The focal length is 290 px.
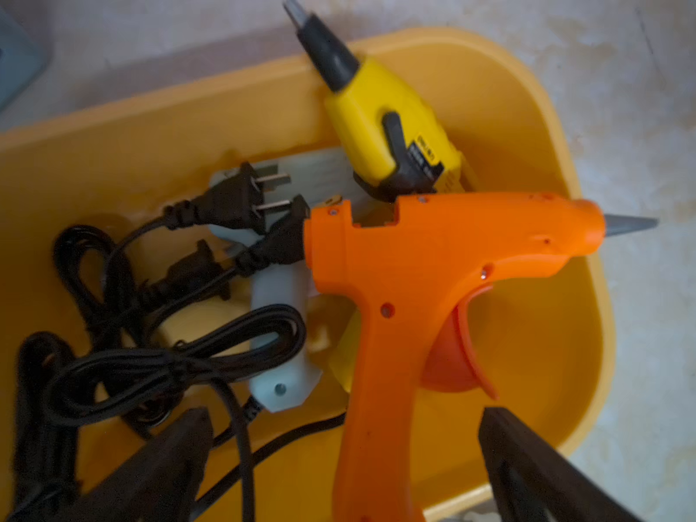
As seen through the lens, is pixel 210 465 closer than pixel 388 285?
No

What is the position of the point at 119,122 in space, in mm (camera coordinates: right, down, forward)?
(-80, -45, 100)

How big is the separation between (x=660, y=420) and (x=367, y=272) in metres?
0.230

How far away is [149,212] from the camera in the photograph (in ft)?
0.499

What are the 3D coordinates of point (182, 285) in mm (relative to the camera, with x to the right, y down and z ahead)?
(-78, 11, 137)

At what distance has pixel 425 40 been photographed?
0.109m

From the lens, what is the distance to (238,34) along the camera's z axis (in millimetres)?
163

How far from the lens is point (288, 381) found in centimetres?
12.8

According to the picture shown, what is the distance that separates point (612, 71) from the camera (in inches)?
7.32

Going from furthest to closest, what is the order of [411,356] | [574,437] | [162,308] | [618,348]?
[618,348], [162,308], [574,437], [411,356]

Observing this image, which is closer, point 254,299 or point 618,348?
point 254,299

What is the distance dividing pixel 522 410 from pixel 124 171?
20.5 centimetres

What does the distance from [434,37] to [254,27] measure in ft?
0.363

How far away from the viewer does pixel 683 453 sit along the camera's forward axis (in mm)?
189

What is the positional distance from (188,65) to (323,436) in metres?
0.206

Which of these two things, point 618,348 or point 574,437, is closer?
point 574,437

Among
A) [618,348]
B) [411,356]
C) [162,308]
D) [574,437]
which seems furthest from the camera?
[618,348]

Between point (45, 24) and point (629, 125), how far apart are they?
34.3 cm

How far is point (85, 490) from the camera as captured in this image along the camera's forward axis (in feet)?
0.417

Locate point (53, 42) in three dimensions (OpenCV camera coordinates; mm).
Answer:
(-158, -109, 152)

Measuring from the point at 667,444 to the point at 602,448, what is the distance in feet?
0.145

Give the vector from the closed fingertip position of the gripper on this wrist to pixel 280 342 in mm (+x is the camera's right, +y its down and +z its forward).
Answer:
(-25, -19, 20)

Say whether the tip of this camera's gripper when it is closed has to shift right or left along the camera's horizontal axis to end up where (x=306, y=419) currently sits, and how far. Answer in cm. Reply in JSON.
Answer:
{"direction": "left", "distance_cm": 2.1}

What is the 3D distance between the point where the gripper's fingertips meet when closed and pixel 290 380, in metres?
0.040

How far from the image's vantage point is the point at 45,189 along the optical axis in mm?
116

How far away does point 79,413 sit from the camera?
103 millimetres

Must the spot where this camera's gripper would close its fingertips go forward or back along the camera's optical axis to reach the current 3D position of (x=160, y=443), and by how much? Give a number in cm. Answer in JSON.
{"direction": "back", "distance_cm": 1.9}
